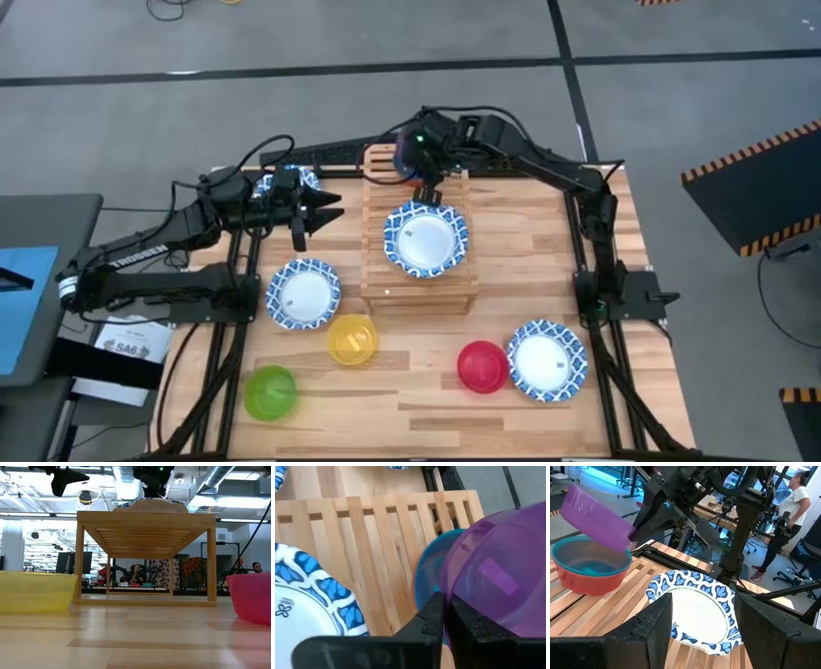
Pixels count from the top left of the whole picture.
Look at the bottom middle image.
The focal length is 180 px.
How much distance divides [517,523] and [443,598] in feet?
0.233

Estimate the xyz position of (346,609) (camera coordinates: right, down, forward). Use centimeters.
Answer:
(-5.1, 3.4, 15.2)

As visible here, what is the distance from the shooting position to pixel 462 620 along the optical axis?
0.223 ft

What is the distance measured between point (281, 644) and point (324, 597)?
5.9 cm

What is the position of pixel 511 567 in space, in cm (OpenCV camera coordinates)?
(7.4, 0.0, 12.9)

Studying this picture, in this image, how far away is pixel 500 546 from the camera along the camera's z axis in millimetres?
121

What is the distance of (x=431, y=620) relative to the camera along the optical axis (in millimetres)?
69

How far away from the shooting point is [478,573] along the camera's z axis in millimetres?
126

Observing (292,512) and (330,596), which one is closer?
(330,596)

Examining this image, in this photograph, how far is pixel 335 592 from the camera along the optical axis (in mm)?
151

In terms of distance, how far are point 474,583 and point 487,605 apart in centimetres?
2.2

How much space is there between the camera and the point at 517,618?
135 mm

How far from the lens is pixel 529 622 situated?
0.438ft

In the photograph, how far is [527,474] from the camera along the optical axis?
184.7 centimetres

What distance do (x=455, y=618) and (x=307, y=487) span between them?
388 millimetres

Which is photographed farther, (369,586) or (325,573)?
(369,586)

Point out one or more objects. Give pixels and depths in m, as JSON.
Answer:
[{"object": "purple bowl", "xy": [526, 573], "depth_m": 0.130}]
